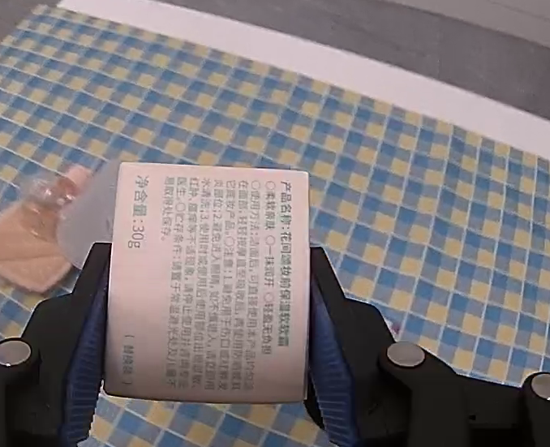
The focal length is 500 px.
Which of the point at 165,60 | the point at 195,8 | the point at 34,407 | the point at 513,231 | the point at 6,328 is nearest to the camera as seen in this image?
the point at 34,407

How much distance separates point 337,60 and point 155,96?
173 millimetres

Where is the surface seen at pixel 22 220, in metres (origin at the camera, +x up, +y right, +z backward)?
(-0.003, -0.172, -0.314)

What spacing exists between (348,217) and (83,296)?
30.2cm

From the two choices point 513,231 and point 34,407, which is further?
point 513,231

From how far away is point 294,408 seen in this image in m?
0.312

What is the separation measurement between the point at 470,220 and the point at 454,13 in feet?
3.205

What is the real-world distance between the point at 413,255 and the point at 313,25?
2.948ft

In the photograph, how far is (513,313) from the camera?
0.347 meters

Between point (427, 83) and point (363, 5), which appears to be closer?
point (427, 83)

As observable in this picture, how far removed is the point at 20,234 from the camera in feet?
1.015

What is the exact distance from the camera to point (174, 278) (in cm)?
10.0

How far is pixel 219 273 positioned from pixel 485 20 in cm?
128.5

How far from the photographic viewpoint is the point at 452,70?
3.550 feet

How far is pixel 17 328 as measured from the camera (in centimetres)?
31.9

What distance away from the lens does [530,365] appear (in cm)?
32.9

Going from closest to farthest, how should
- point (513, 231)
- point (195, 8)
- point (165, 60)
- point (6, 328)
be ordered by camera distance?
point (6, 328) → point (513, 231) → point (165, 60) → point (195, 8)

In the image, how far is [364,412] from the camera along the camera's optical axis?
7.4 centimetres

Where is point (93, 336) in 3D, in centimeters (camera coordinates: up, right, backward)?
(-2.2, -3.2, -8.7)

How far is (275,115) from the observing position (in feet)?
1.372

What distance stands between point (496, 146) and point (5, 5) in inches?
50.05

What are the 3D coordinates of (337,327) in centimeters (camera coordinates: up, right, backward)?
(-1.9, 1.2, -9.0)

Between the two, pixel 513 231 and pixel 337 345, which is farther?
pixel 513 231
